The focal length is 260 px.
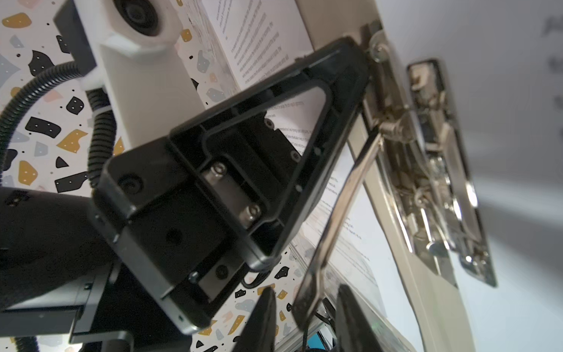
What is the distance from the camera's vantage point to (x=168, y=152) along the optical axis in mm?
109

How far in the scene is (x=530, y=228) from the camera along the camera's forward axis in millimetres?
60

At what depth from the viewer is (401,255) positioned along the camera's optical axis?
131 mm

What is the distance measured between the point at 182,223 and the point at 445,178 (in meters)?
0.10

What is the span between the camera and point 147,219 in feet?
0.33

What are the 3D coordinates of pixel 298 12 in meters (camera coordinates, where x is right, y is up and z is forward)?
(0.008, 0.071, 0.112)

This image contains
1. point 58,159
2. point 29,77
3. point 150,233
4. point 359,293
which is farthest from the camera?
point 58,159

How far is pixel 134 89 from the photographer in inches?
4.72

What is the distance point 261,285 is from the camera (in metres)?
0.71

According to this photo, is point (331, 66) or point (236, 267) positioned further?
point (236, 267)

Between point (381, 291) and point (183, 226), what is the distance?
150 millimetres

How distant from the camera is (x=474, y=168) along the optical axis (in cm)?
6.6

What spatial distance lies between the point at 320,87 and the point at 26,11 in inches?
23.03

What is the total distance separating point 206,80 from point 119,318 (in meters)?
0.45

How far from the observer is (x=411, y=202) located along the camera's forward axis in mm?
100

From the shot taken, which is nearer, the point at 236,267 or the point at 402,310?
the point at 236,267

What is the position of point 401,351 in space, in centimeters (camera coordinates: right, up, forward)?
(10.4, -13.9, 22.0)

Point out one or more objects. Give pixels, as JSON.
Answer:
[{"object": "lever", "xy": [341, 205]}]
